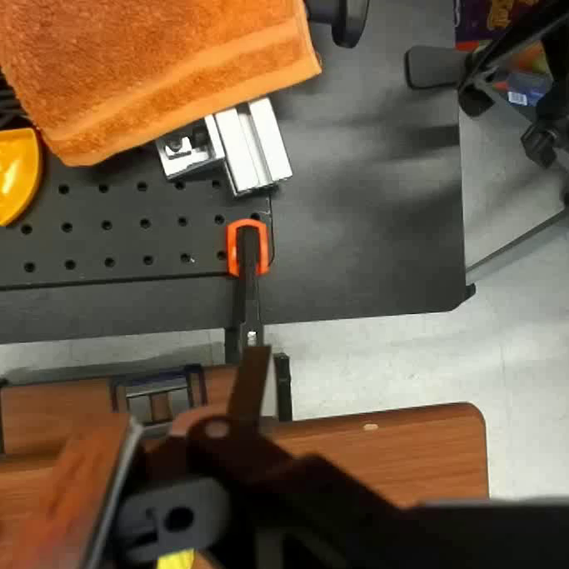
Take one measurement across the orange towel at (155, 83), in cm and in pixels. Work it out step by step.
Physical size ≈ 17.1 cm
Edge pixels: (7, 83), (298, 83)
Apparent size = 298 − 7 = 291 px
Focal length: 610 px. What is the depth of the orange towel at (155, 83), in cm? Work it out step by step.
Depth = focal length × physical size ÷ apparent size = 610 × 17.1 ÷ 291 = 35.8 cm
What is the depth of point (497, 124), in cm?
132.5
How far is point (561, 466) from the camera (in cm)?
137.4
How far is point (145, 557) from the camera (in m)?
0.099
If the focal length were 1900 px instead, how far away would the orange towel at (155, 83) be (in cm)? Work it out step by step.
Depth = focal length × physical size ÷ apparent size = 1900 × 17.1 ÷ 291 = 111.6 cm
